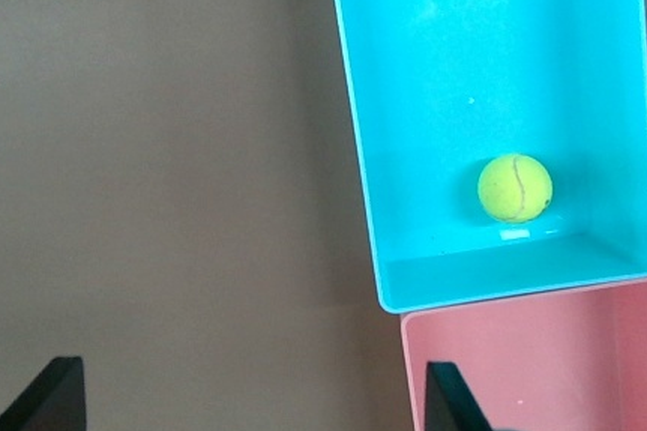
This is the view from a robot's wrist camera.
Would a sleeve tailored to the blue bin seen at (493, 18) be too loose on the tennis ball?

Yes

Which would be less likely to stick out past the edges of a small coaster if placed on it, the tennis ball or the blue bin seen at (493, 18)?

The tennis ball

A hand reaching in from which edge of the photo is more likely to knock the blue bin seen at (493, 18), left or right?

Right

